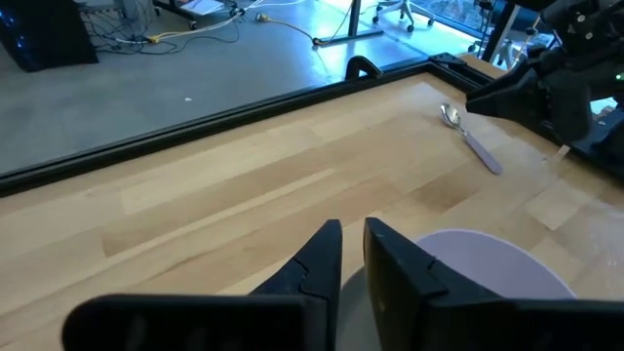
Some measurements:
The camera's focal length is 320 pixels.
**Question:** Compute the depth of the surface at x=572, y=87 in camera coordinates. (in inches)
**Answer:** The camera is 11.0 inches from the surface at x=572, y=87.

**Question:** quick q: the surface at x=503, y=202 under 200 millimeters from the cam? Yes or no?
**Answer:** no

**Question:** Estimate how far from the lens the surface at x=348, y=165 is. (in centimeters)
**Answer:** It's about 43.1 centimeters away.

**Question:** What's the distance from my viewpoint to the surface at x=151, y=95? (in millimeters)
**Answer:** Estimated at 2007 millimeters.

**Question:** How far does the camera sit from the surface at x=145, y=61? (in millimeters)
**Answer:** It's roughly 2316 millimeters from the lens.

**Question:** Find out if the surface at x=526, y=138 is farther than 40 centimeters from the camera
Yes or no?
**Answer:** yes

